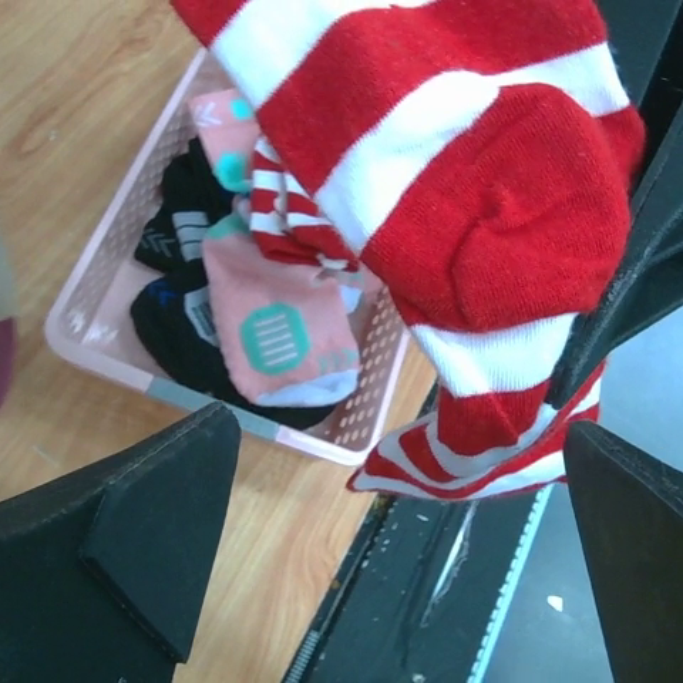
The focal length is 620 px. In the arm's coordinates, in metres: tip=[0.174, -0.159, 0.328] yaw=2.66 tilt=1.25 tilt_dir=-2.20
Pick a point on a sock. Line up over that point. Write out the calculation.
Sock: at (288, 345)
Spot straight below the gripper: (394, 424)
Gap right in the picture ≈ 0.031 m, ignoring height (the point only appears left of the landing spot because of the viewpoint)
Gap up in the picture ≈ 0.116 m
Picture right, in the arm's axes = (cos(yaw), sin(yaw)) = (cos(2.66), sin(2.66)) = (-0.886, 0.463)
Picture up, in the arm's axes = (-sin(yaw), cos(yaw)) = (-0.463, -0.886)
Move = gap right × picture right + gap up × picture up = 0.031 × (-0.886, 0.463) + 0.116 × (-0.463, -0.886) = (-0.081, -0.088) m
Target = tip + move = (0.174, -0.159) + (-0.081, -0.088) = (0.093, -0.247) m
Length of the move = √((-0.081)² + (-0.088)²) = 0.120 m
Lined up before moving (within 0.02 m)? 0.120 ≥ 0.02, so no
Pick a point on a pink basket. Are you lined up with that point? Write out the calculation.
Pink basket: at (124, 369)
Spot straight below the gripper: (394, 424)
Gap right in the picture ≈ -0.070 m
Gap up in the picture ≈ 0.072 m
Picture right, in the arm's axes = (cos(yaw), sin(yaw)) = (cos(2.66), sin(2.66)) = (-0.886, 0.463)
Picture up, in the arm's axes = (-sin(yaw), cos(yaw)) = (-0.463, -0.886)
Move = gap right × picture right + gap up × picture up = -0.070 × (-0.886, 0.463) + 0.072 × (-0.463, -0.886) = (0.029, -0.096) m
Target = tip + move = (0.174, -0.159) + (0.029, -0.096) = (0.203, -0.255) m
Length of the move = √(0.029² + (-0.096)²) = 0.100 m
Lined up (within 0.02 m)? 0.100 ≥ 0.02, so no
